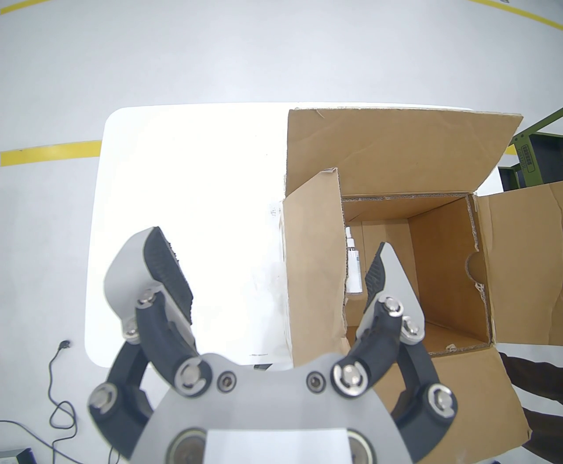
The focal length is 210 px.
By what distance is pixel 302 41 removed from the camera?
568 millimetres

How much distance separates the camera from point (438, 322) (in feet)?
1.281

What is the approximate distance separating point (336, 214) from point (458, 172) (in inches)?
9.35

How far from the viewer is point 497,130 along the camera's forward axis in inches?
9.52

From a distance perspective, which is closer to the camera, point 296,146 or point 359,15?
point 296,146

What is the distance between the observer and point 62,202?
1.516 feet

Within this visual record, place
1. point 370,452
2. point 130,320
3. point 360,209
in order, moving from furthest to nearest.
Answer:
point 360,209 → point 130,320 → point 370,452

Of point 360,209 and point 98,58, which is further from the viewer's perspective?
point 98,58

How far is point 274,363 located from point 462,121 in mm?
494

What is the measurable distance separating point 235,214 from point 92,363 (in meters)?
0.433

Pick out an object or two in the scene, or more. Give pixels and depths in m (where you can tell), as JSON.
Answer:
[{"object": "cable", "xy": [50, 388]}, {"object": "box wall", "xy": [439, 262], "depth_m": 0.389}, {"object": "white bottle", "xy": [352, 268]}]

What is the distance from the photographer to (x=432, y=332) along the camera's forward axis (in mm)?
369

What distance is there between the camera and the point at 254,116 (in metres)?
0.511

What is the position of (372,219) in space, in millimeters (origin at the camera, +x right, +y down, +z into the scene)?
(218, -32, 457)

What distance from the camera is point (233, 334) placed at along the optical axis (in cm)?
42.9

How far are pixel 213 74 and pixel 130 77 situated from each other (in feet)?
0.743

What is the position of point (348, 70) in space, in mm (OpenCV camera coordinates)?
(205, -448, 553)

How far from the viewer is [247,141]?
499mm
